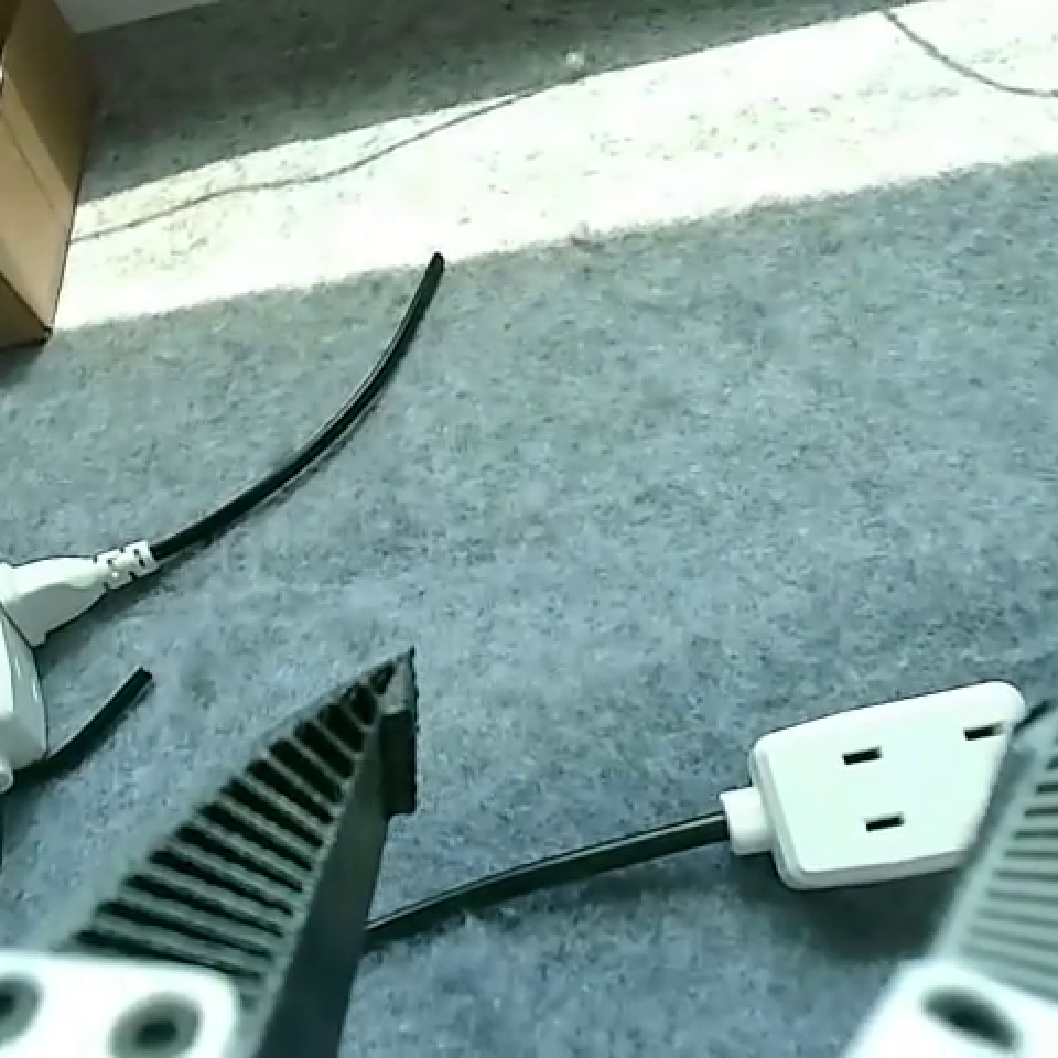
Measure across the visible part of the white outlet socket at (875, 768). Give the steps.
Actual size ≈ 3.0 cm
Edges: (863, 709), (898, 878)
Size in the image = √((898 − 863)² + (878 − 709)²) = 173 px
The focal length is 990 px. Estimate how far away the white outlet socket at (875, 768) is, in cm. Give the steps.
Distance from the camera = focal length × actual size / size in the image = 990 × 3.0 / 173 = 17.2 cm
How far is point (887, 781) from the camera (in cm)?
18.0
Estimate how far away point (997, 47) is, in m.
0.299
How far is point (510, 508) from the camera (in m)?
0.252
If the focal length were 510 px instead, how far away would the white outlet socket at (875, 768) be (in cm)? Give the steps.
Distance from the camera = focal length × actual size / size in the image = 510 × 3.0 / 173 = 8.8 cm
